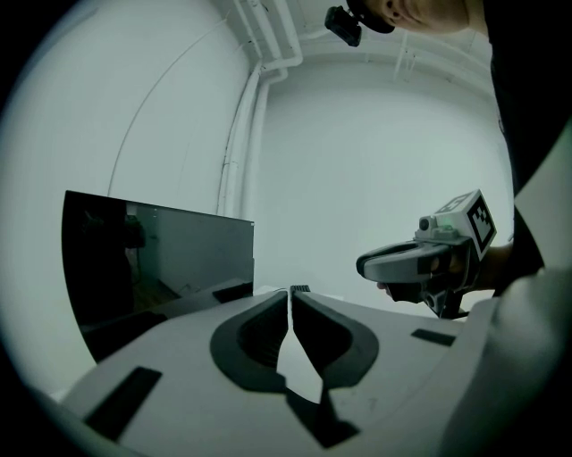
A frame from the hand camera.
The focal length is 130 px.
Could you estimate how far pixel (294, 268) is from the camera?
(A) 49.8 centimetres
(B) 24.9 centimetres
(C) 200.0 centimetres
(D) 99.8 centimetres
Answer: D
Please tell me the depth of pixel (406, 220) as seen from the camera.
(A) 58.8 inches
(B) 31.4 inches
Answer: B
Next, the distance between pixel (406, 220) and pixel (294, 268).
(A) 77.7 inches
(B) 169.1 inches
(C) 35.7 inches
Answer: C
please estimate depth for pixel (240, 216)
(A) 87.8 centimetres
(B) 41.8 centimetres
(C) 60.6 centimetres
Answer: A
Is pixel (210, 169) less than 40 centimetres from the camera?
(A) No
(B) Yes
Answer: A
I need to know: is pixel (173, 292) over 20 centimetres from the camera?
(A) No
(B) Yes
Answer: B
